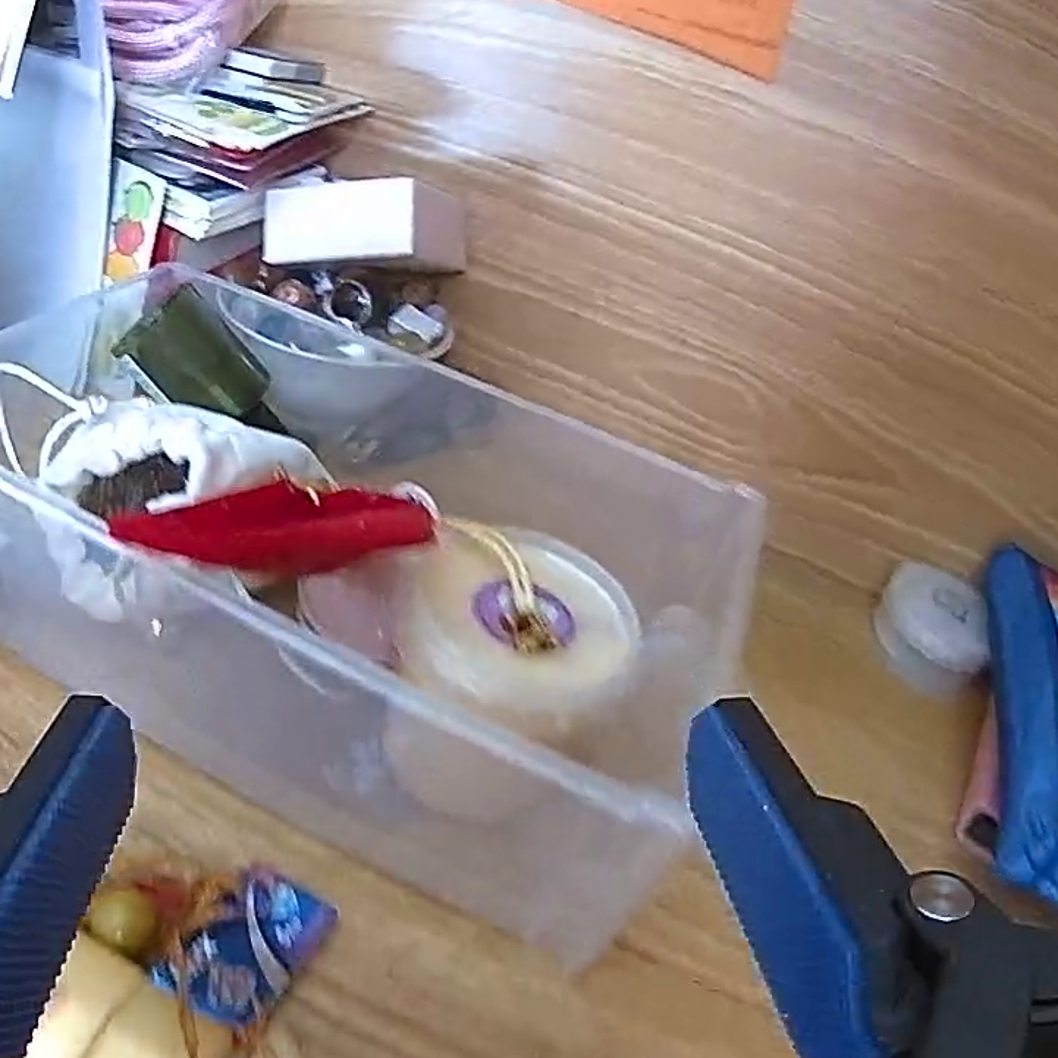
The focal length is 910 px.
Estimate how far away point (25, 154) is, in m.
0.363
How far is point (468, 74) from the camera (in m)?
0.396
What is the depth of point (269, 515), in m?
0.227
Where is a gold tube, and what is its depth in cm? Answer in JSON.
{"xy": [113, 1051], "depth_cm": 15.5}
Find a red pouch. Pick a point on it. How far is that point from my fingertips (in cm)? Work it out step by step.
Where the fingertips would meet: at (412, 735), depth ≈ 12.9 cm
Red pouch: at (275, 526), depth ≈ 21.8 cm
Ahead = object depth − fingertip depth = 21.8 − 12.9 = 8.9 cm
Right of the fingertips ≈ -3.3 cm
Down from the fingertips ≈ -2.7 cm
Total distance = √(ahead² + right² + down²) = √(8.9² + (-3.3)² + (-2.7)²) = 9.9 cm
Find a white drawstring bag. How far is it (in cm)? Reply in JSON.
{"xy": [157, 449], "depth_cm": 27.0}
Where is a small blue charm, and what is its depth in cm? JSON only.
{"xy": [245, 948], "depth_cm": 20.1}
